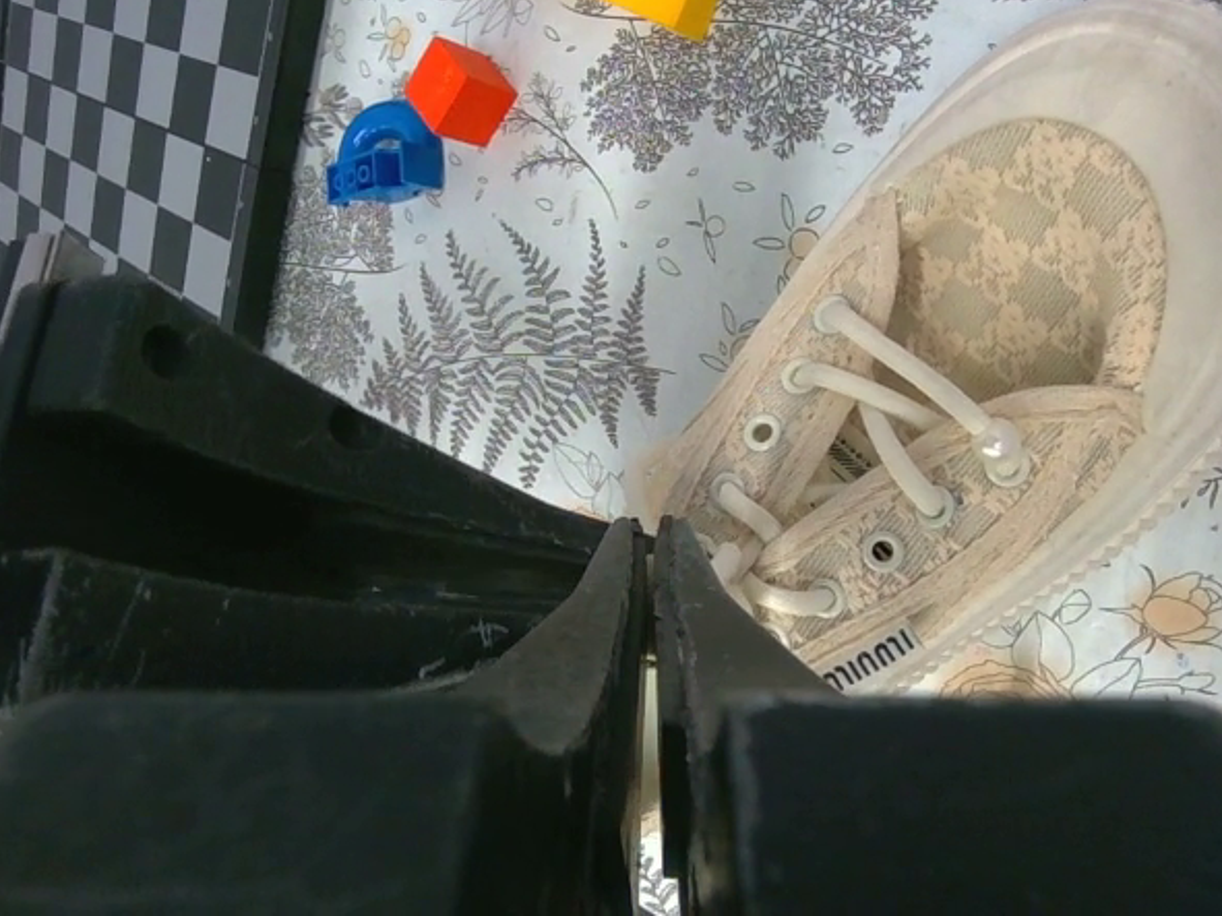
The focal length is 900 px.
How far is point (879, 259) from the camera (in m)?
0.20
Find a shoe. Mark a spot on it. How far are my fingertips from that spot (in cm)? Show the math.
Where the fingertips would meet: at (652, 540), depth: about 14.9 cm
Shoe: at (1012, 358), depth: about 20.1 cm
Ahead = object depth - fingertip depth = 20.1 - 14.9 = 5.2 cm
Right of the fingertips: about 8.1 cm
Down from the fingertips: about -3.4 cm
Distance = sqrt(ahead^2 + right^2 + down^2) = sqrt(5.2^2 + 8.1^2 + (-3.4)^2) = 10.2 cm
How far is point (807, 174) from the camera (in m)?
0.26
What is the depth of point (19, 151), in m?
0.54
